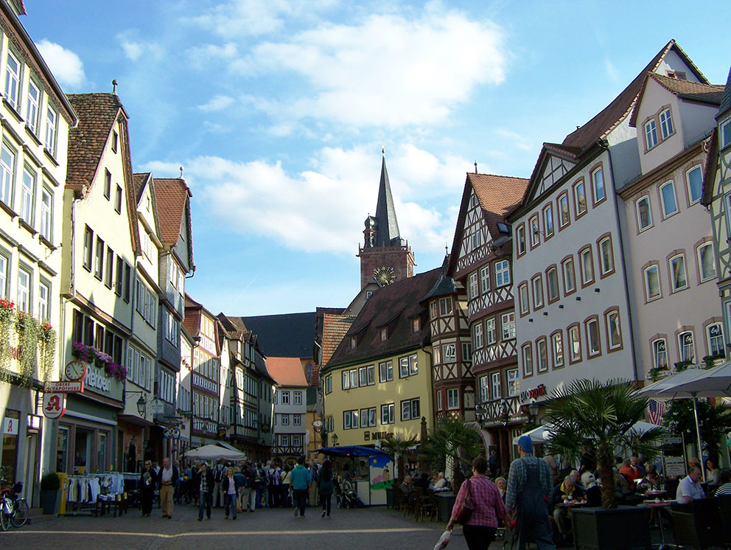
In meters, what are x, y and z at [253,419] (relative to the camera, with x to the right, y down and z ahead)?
(-10.32, 13.39, 77.50)

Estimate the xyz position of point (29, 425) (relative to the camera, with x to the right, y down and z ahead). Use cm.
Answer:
(-828, 372, 2069)

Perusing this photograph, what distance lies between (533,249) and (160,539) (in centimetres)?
2327

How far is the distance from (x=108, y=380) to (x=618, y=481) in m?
18.0

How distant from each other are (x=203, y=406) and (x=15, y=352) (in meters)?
35.4

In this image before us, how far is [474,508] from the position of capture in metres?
9.34

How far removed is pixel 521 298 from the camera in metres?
36.8

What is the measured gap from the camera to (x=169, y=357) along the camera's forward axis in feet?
127

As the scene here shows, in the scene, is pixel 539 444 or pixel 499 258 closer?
pixel 539 444

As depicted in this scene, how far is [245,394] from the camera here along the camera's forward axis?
73.1 metres

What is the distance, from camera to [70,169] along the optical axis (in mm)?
25641

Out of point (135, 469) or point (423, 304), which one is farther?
point (423, 304)

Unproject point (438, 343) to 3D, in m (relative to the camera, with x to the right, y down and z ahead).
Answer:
(3.90, 3.66, 45.03)

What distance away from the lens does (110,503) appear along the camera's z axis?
23.0 metres

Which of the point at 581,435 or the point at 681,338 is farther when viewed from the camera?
the point at 681,338

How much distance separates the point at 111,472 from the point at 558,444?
15.0 metres

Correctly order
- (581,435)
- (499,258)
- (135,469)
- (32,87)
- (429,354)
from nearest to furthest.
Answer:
(581,435)
(32,87)
(135,469)
(499,258)
(429,354)

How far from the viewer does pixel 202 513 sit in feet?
75.6

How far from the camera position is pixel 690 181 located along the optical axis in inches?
995

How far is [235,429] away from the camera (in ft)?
214

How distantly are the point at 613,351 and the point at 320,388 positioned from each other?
47.3 m

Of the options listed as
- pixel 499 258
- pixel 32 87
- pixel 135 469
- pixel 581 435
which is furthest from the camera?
pixel 499 258

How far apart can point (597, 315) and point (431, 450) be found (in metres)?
10.7
